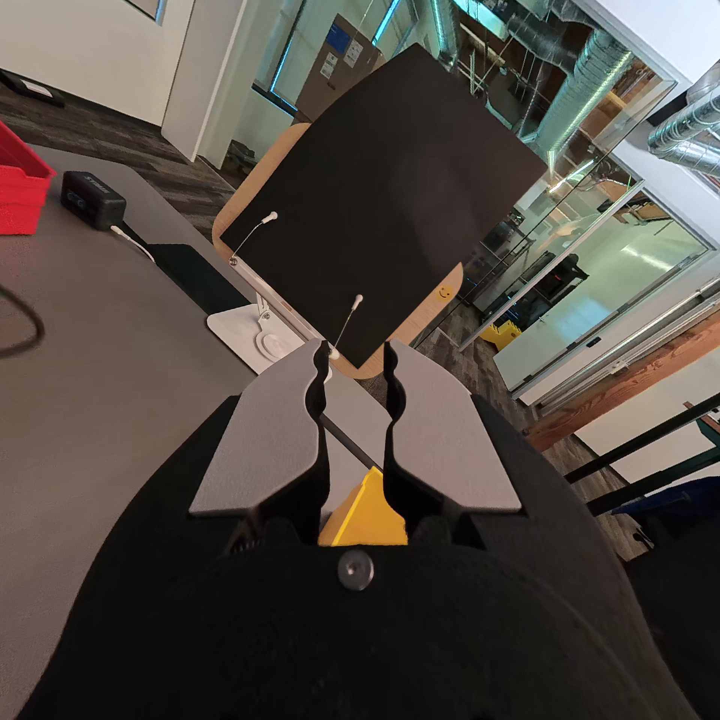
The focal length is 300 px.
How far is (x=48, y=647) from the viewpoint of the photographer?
0.708 ft

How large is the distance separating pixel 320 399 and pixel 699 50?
10.013 feet

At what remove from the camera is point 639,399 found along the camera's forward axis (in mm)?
4018

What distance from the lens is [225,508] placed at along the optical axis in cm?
6.4

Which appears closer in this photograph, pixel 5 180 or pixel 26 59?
pixel 5 180

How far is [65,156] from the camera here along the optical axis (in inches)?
23.06

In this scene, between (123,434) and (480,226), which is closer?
(123,434)

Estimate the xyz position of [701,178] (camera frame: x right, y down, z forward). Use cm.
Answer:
(309.1, -164.3, 273.7)

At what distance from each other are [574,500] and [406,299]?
1.265ft

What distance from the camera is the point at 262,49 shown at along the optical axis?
2.642 meters

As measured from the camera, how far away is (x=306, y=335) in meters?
0.431

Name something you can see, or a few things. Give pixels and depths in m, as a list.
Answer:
- bench (97,389): 0.347 m
- red bin (19,187): 0.370 m
- small black adapter (91,198): 0.482 m
- yellow box (364,518): 0.410 m

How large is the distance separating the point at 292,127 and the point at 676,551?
1430mm

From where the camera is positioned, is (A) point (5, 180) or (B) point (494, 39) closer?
(A) point (5, 180)

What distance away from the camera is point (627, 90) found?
2.813m

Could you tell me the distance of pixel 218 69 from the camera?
2.498 meters

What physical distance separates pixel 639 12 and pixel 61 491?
3166 millimetres

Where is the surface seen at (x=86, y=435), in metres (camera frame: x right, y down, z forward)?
(-0.283, 0.078, 0.312)
